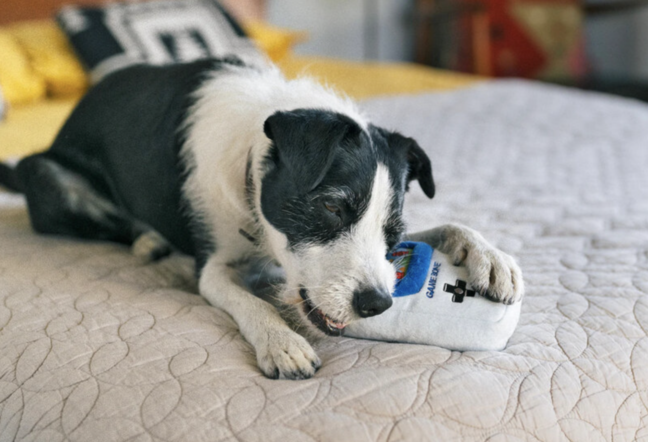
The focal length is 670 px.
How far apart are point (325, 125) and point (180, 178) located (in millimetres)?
457

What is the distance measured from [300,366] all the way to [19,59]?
2.23 meters

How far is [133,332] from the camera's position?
1.09 metres

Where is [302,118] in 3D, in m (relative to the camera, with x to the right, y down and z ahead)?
(-0.04, -0.18, 1.17)

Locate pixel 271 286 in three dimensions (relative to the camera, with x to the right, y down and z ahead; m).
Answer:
(-0.11, 0.14, 1.38)

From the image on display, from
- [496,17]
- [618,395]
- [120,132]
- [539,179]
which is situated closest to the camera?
[618,395]

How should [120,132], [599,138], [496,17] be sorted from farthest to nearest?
1. [496,17]
2. [599,138]
3. [120,132]

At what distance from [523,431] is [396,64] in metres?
3.37

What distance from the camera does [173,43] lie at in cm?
283

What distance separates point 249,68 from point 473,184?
78 cm

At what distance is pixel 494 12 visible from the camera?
4672 millimetres

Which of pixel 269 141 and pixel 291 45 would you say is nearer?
pixel 269 141

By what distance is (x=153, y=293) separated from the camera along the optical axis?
128 cm

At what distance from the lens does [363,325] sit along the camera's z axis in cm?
112

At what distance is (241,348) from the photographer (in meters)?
1.10

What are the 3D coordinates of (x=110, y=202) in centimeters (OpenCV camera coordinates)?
(-55, -5, 172)

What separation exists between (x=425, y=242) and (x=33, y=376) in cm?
75

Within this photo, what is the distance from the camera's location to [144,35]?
281cm

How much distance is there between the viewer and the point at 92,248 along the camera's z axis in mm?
1545

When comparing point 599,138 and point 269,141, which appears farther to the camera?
point 599,138

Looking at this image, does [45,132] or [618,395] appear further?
[45,132]

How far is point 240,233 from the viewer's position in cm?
142

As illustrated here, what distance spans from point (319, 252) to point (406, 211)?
386 mm
